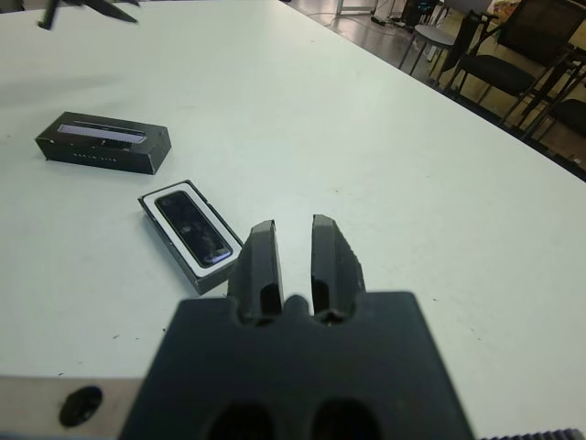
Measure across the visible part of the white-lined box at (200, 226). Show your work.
True size ≈ 5.0 cm
Opposite edges: (169, 247), (219, 214)
Size in pixels = √((219 − 169)² + (247 − 214)²) = 60 px
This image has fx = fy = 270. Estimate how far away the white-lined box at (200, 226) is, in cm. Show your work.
Distance = focal length × true size ÷ size in pixels = 270 × 5.0 ÷ 60 = 22.5 cm
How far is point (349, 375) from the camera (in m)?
0.049
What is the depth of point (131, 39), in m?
0.486
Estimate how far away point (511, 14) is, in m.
1.809
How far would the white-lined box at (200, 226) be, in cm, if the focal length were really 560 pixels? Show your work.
Distance = focal length × true size ÷ size in pixels = 560 × 5.0 ÷ 60 = 46.7 cm
